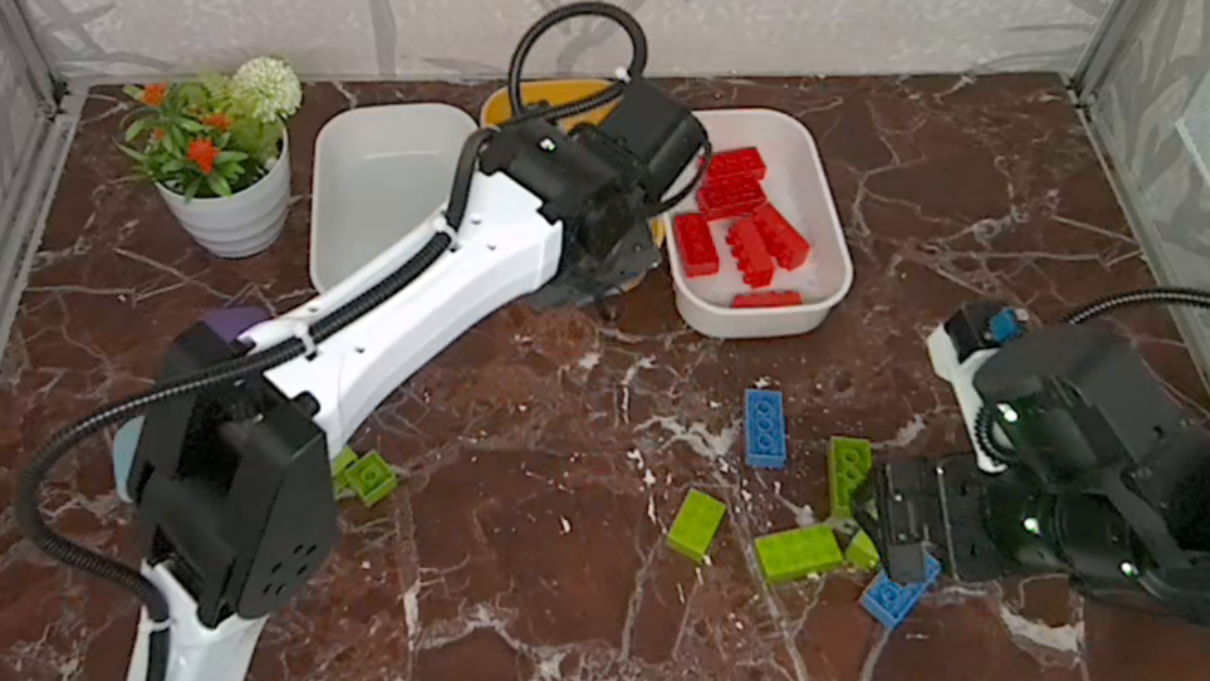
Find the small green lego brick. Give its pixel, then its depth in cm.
(693, 529), 89.5 cm
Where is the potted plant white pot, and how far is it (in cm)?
(216, 146), 97.6 cm
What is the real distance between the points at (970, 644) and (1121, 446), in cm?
45.3
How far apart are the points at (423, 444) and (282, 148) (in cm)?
30.4
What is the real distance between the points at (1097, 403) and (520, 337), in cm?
60.8
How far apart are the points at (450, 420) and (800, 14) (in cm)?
59.4
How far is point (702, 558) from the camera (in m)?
0.887
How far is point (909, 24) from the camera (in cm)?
122.7
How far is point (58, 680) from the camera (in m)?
0.833
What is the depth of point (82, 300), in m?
1.059
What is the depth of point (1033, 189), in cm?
114.2
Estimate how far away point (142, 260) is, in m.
1.087
